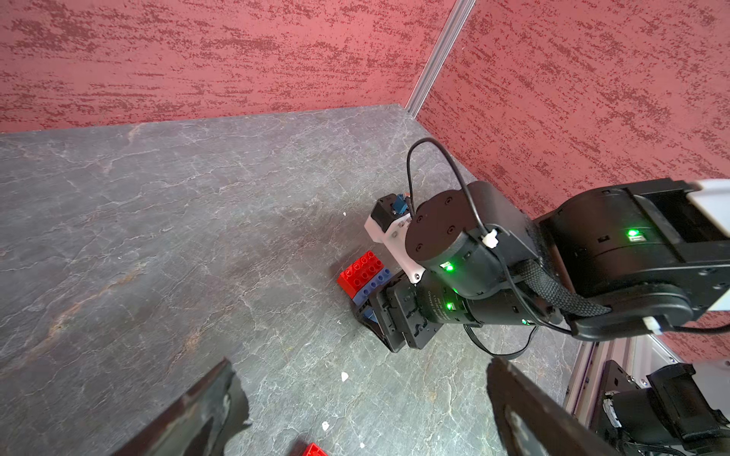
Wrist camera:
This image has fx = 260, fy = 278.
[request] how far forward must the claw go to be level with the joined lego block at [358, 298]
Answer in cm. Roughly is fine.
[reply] Close to 19 centimetres.
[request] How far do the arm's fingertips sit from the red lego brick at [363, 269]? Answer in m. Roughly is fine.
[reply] About 0.26 metres from the red lego brick at [363, 269].
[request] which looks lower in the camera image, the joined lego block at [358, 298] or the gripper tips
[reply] In the camera image, the gripper tips appear lower than the joined lego block at [358, 298].
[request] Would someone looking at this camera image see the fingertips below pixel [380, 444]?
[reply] No.
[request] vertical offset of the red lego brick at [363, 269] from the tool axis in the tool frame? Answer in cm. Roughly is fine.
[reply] For the arm to point straight at the red lego brick at [363, 269], its up/down shift in the gripper's frame is 12 centimetres down.
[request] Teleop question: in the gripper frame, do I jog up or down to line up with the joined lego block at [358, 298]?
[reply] For pointing at the joined lego block at [358, 298], the required vertical shift in the gripper's frame is down.
